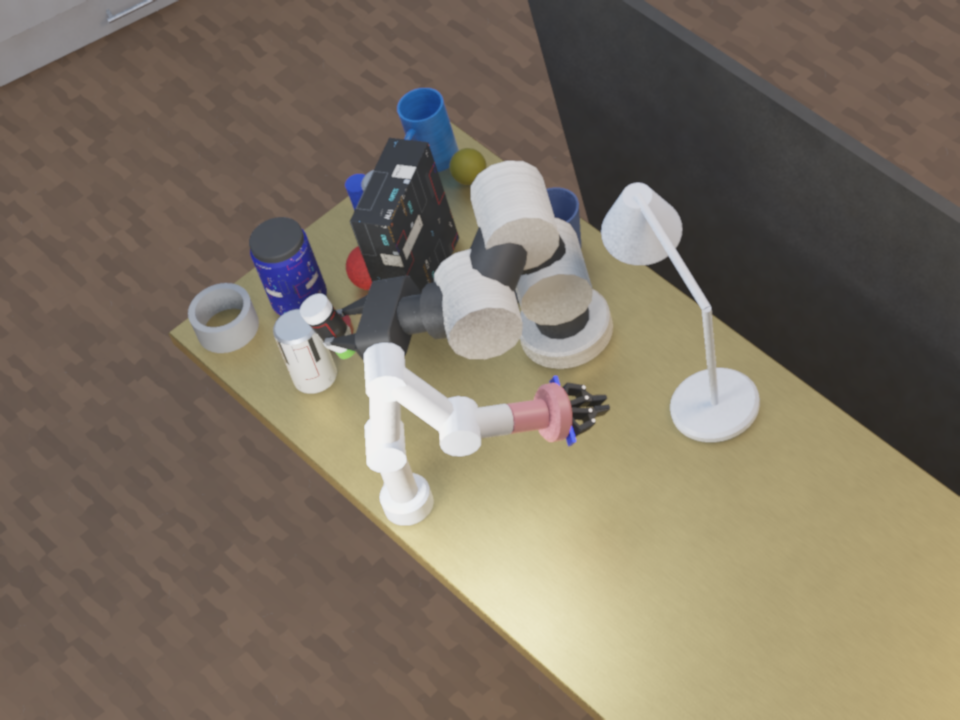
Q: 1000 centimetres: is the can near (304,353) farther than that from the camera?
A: No
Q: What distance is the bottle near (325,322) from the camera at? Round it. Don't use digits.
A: Four hundred ten centimetres
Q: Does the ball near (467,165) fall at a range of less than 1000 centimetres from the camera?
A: Yes
